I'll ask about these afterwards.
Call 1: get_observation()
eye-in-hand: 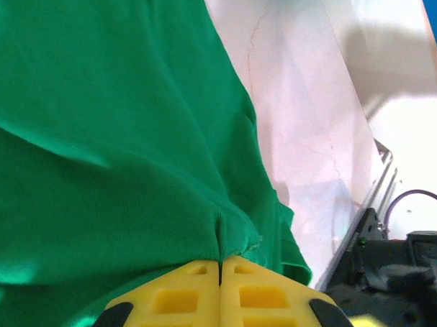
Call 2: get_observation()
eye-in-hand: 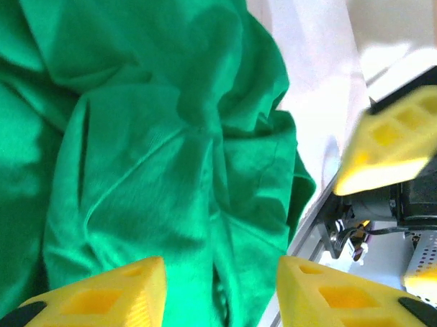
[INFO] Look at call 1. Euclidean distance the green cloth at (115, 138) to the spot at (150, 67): 0.06 m
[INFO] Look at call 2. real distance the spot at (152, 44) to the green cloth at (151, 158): 0.10 m
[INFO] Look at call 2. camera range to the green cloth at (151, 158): 0.13 m
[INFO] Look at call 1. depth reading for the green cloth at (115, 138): 0.17 m
